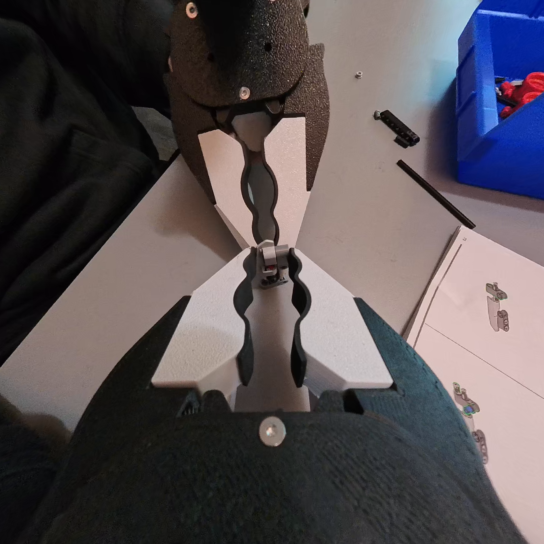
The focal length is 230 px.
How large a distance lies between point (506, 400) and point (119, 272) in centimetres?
30.0

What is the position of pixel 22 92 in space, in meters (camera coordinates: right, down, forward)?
(-0.215, -0.155, 0.197)

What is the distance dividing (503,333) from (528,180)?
0.142 m

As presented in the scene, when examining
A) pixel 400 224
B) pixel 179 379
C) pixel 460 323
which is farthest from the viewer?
pixel 400 224

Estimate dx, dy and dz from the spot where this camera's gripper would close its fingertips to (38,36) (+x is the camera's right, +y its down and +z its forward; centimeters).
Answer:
(-21.8, -20.5, 6.0)

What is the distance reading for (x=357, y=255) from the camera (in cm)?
19.9

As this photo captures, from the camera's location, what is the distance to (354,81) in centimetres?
28.7

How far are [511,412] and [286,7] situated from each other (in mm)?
265

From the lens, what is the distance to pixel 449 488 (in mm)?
42

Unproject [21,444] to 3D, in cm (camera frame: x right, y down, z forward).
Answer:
(-14.3, 9.8, 13.1)

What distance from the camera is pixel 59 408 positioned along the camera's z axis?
0.158 metres

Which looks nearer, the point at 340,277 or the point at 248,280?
the point at 248,280

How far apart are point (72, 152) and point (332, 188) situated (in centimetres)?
25.9

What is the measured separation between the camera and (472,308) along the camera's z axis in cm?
17.7

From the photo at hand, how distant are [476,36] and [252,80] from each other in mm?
278

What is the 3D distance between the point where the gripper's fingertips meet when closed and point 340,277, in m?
0.073

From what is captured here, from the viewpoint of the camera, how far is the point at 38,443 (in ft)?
0.451

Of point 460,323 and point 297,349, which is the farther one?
point 460,323

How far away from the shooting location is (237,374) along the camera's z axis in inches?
2.81

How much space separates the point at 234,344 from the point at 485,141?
24.5 centimetres

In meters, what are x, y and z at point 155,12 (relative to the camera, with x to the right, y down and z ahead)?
(-0.100, -0.222, 0.196)

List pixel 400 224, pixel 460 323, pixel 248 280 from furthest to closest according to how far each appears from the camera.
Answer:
pixel 400 224 → pixel 460 323 → pixel 248 280

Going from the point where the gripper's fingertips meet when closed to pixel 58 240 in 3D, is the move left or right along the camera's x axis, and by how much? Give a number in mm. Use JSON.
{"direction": "left", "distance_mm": 209}

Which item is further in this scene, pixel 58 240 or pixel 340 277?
pixel 58 240

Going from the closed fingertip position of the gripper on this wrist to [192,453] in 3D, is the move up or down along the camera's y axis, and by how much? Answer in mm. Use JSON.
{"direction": "down", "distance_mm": 51}

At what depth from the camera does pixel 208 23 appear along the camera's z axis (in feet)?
0.376

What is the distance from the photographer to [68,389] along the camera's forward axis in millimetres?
162
